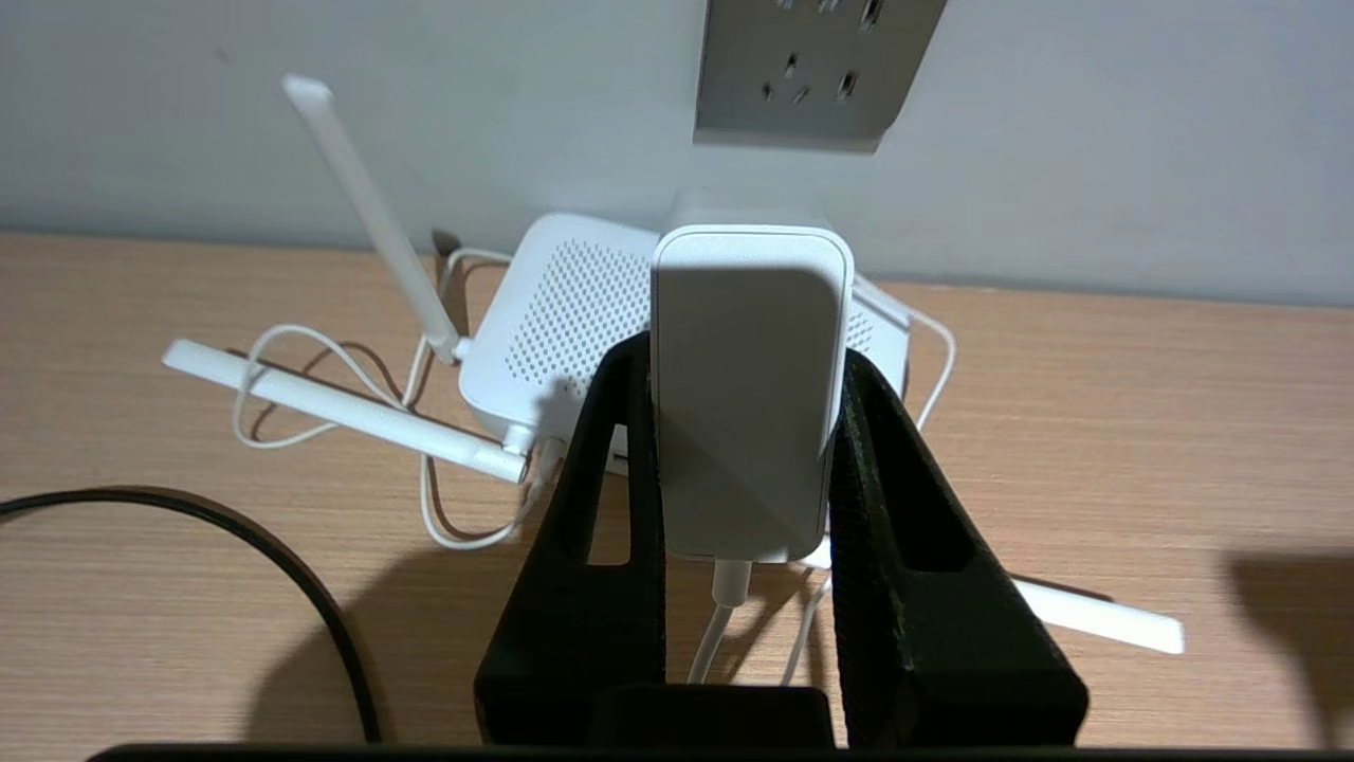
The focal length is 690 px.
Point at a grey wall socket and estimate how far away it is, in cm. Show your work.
Position in the image: (813, 75)
Endpoints: (699, 63), (915, 77)
Apparent size = sqrt((915 - 699)**2 + (77 - 63)**2) = 216 px
Actual size ~ 9.1 cm
Distance = focal length * actual size / apparent size = 690 * 9.1 / 216 = 29.1 cm
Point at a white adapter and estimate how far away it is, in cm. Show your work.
Position in the image: (745, 403)
Endpoints: (651, 389), (839, 395)
Apparent size = sqrt((839 - 651)**2 + (395 - 389)**2) = 188 px
Actual size ~ 2.9 cm
Distance = focal length * actual size / apparent size = 690 * 2.9 / 188 = 10.6 cm
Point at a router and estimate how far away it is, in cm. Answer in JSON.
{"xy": [561, 318], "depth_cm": 33.4}
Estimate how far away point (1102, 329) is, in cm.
39.2
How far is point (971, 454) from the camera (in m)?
0.351
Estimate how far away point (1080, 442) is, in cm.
35.5
